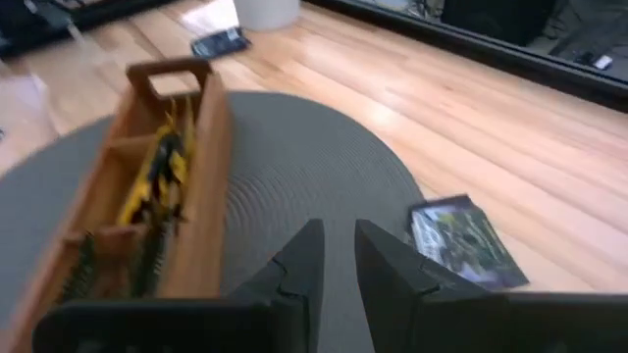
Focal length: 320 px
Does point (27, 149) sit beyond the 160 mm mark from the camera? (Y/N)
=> Y
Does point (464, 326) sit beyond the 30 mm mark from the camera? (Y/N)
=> Y
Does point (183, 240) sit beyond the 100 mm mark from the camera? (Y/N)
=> Y
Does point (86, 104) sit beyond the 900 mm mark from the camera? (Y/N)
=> N
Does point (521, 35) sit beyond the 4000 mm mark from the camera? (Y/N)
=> N
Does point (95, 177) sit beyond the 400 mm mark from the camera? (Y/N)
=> N
